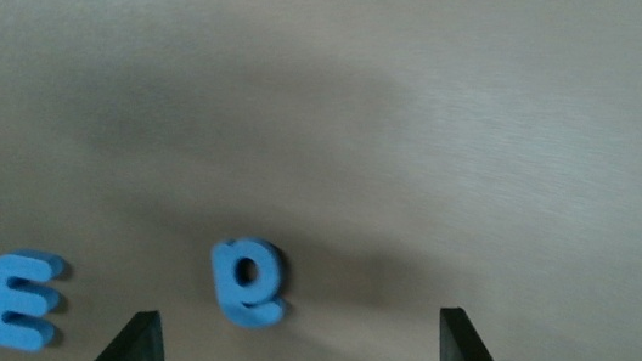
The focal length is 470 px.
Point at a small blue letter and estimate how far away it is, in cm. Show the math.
Pixel: (251, 302)
Edges: (244, 238), (253, 328)
Size in the image = sqrt((253 - 244)^2 + (328 - 238)^2) = 90 px
True size ≈ 3.4 cm
Depth = focal length * true size / size in the image = 470 * 3.4 / 90 = 17.8 cm
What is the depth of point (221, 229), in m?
0.181
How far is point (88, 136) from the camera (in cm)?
18.0
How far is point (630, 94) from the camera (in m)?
0.174
